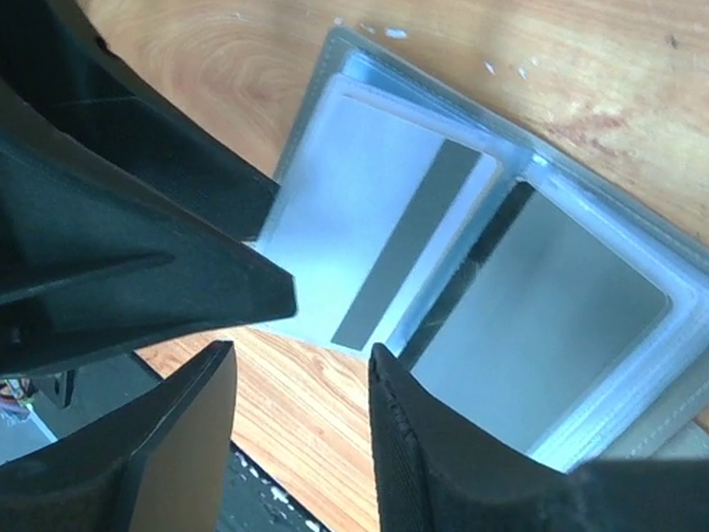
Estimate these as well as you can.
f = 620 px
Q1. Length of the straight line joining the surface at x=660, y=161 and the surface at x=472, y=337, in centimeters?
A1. 7.5 cm

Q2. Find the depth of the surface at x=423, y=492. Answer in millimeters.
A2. 65 mm

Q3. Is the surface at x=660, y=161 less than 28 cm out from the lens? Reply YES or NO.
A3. YES

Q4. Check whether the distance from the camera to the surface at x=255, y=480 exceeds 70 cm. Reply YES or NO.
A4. NO

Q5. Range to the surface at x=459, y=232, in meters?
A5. 0.200 m

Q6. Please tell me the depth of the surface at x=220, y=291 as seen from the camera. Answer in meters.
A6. 0.158 m

